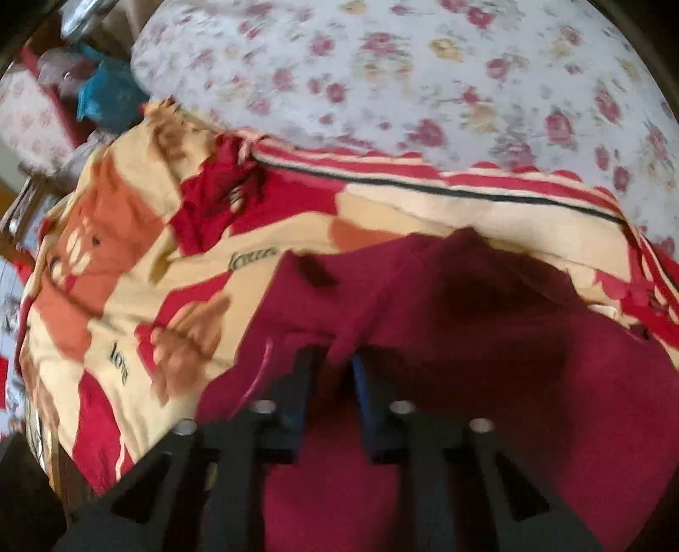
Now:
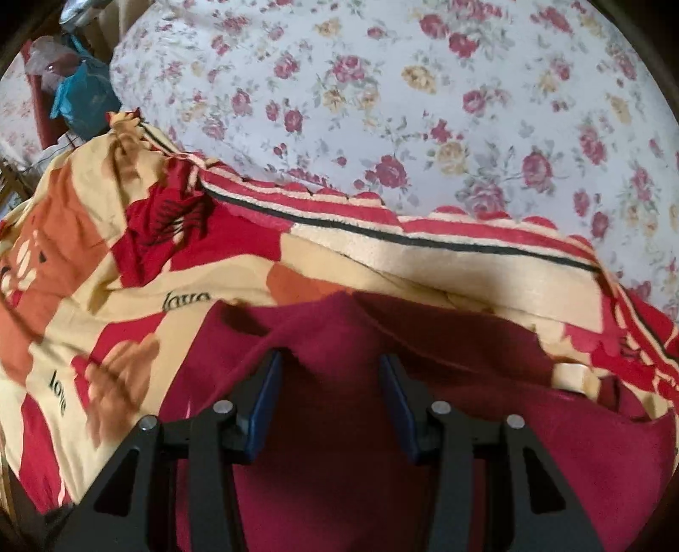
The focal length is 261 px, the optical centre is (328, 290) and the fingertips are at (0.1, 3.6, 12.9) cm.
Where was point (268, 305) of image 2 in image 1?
[335, 253]
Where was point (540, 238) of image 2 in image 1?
[568, 190]
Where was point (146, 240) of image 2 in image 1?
[204, 211]
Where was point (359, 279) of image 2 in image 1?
[411, 228]
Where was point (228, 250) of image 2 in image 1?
[288, 210]
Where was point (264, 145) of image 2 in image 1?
[310, 116]
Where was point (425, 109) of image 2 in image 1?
[454, 77]
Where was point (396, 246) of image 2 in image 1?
[441, 199]
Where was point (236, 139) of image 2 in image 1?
[282, 113]
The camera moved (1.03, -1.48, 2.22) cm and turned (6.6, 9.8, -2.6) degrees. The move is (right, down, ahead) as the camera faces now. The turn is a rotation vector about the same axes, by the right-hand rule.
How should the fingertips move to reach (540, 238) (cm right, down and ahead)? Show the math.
Match in image 1: (568, 190)
Lens distortion: too large to triangulate
Depth ≈ 13.7 cm
Right of the camera ≈ 15.2 cm
Down from the camera ≈ -3.7 cm
From the fingertips = (right, down, depth) - fingertips = (15.2, -3.7, 13.7) - (0.1, 3.6, 12.9) = (15.1, -7.3, 0.8) cm
If I closed now, would that point be between the fingertips? no
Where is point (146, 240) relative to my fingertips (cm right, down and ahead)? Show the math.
Match in image 1: (204, 211)
Lens distortion: too large to triangulate
Depth ≈ 22.3 cm
Right of the camera ≈ -19.2 cm
Down from the camera ≈ -5.2 cm
From the fingertips = (right, down, depth) - fingertips = (-19.2, -5.2, 22.3) - (0.1, 3.6, 12.9) = (-19.3, -8.8, 9.4) cm
If I closed now, would that point be between the fingertips? no
